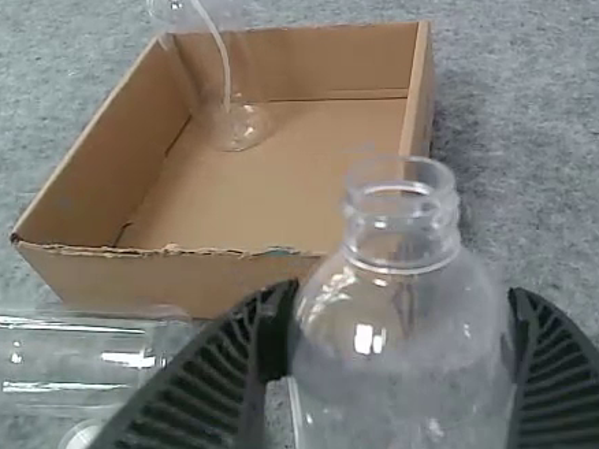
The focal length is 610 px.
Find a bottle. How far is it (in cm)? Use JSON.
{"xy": [404, 336], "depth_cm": 10.9}
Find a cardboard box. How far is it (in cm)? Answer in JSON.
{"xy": [145, 216], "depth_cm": 31.4}
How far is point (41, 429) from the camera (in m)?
0.24
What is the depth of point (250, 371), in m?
0.10
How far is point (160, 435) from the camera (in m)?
0.09
